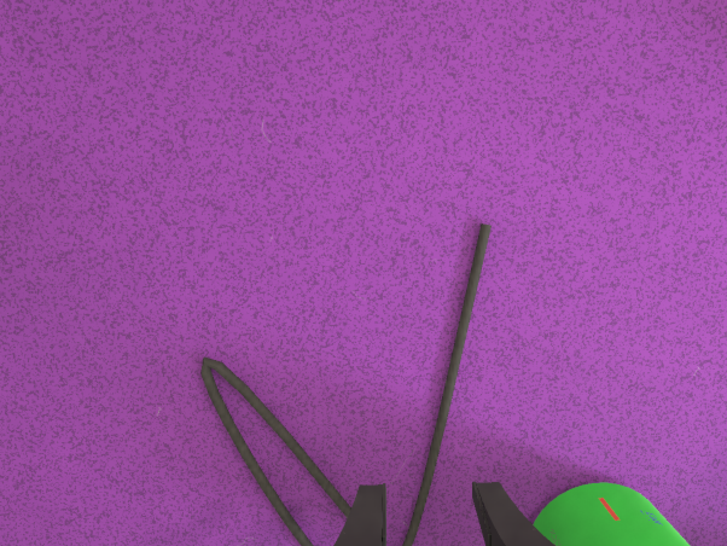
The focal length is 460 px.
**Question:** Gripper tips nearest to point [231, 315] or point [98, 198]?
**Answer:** point [231, 315]

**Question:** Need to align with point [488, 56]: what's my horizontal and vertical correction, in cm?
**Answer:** 3.3 cm to the right, 14.9 cm up

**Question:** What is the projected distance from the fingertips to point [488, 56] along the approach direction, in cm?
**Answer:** 10.1 cm

